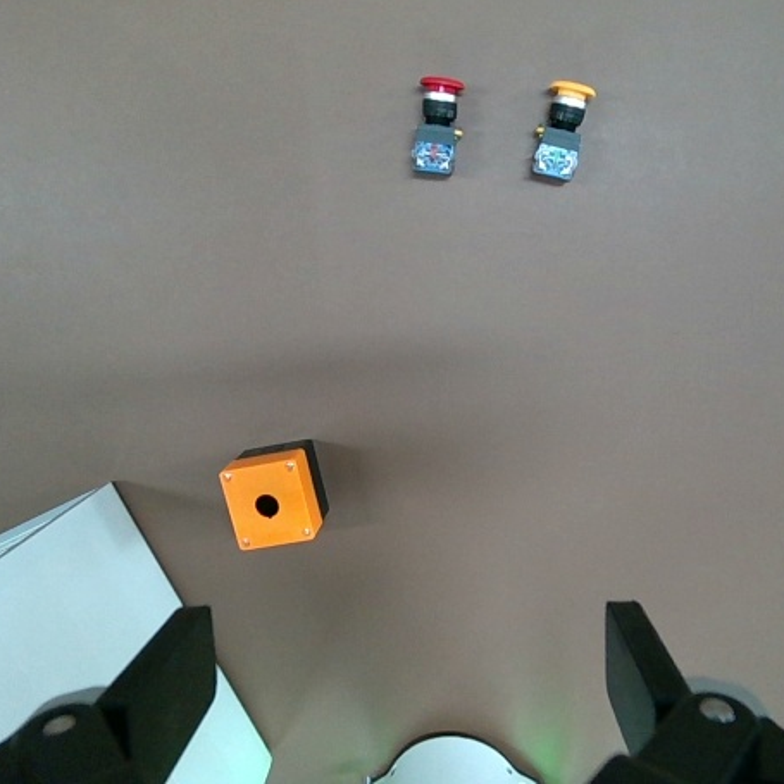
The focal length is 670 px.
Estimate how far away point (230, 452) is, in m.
0.654
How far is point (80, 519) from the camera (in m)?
0.592
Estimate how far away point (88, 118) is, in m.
0.594
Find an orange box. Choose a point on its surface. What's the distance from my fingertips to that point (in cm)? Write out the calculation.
Where the fingertips would meet: at (409, 616), depth ≈ 16.4 cm
Orange box: at (271, 483), depth ≈ 59.3 cm
Ahead = object depth - fingertip depth = 59.3 - 16.4 = 42.9 cm
Right of the fingertips ≈ -15.2 cm
Down from the fingertips ≈ 3.8 cm
Distance = sqrt(ahead^2 + right^2 + down^2) = sqrt(42.9^2 + (-15.2)^2 + 3.8^2) = 45.7 cm
